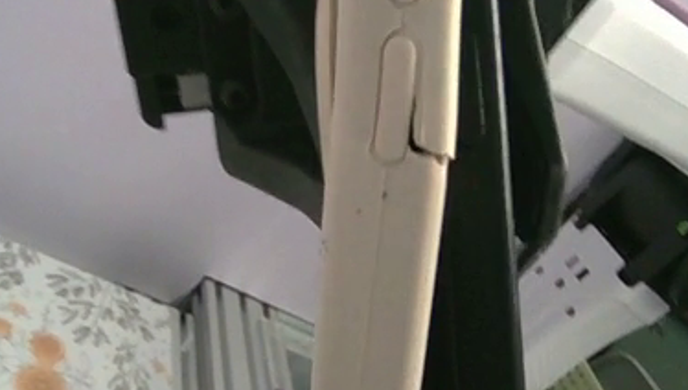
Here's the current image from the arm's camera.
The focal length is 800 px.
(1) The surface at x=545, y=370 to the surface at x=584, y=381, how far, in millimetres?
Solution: 626 mm
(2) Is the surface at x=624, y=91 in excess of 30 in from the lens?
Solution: nope
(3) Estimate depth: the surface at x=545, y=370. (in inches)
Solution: 18.7 in
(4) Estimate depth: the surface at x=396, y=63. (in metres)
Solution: 0.076 m
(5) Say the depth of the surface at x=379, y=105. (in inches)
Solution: 3.0 in
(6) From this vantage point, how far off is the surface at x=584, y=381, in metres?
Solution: 1.052 m
